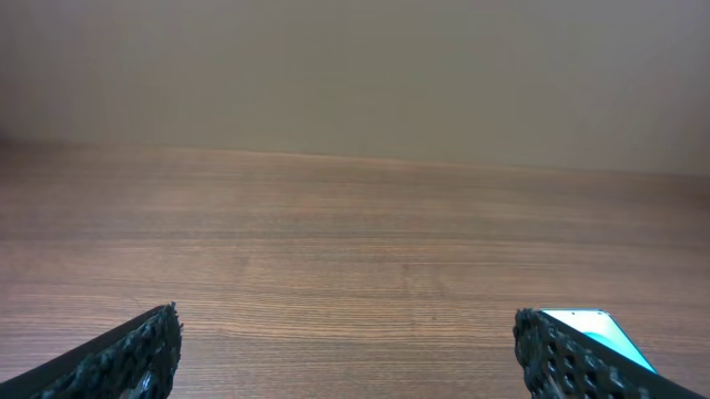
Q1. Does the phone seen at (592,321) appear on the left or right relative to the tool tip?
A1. right

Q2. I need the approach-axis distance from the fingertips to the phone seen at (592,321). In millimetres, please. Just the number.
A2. 171

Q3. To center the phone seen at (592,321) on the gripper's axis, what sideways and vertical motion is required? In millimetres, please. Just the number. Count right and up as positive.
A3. (215, -168)

